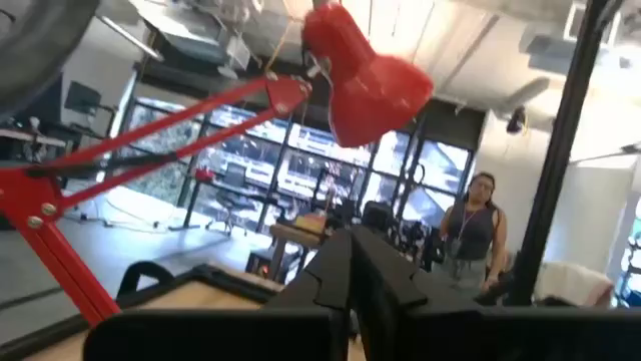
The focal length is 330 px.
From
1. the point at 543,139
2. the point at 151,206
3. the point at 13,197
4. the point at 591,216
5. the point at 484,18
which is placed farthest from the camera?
the point at 151,206

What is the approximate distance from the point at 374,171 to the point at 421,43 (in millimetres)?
1675

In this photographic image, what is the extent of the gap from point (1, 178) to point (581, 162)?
15.434 ft

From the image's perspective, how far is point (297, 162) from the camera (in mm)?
4535

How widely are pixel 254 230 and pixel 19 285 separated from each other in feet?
8.62

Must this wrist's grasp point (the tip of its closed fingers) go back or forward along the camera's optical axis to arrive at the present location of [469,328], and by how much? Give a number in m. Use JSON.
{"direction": "back", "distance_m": 0.072}

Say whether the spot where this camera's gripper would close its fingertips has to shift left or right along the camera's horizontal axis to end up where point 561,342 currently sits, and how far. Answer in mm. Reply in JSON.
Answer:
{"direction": "right", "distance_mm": 16}

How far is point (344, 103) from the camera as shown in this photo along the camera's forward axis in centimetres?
33.7

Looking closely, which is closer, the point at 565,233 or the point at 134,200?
the point at 565,233

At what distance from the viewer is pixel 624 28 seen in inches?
96.82

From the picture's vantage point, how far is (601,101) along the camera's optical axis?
11.768ft

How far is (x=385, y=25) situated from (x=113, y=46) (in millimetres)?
3430

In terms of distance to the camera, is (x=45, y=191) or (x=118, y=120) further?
(x=118, y=120)

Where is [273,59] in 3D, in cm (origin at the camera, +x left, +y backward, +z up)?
(67.1, -445.4, 170.4)

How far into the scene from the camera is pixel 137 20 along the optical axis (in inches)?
167.74

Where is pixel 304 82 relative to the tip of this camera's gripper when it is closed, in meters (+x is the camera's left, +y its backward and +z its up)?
(0.027, -0.208, 0.118)

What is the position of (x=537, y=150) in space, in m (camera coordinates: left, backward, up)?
(-2.725, -4.081, 0.414)

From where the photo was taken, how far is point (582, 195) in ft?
11.90

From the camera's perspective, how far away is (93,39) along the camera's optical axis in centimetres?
388.8

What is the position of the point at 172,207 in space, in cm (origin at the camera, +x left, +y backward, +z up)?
(222.2, -479.0, -34.8)

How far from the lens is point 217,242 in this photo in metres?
4.16

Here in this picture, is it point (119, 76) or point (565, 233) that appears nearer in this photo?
point (565, 233)

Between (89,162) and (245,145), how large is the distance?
14.797 feet

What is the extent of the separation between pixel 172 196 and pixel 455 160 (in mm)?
4077

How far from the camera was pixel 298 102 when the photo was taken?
319mm

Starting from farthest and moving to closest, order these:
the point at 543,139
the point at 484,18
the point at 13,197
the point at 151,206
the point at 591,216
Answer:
the point at 151,206
the point at 543,139
the point at 591,216
the point at 484,18
the point at 13,197

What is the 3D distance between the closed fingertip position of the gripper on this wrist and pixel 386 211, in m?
0.56
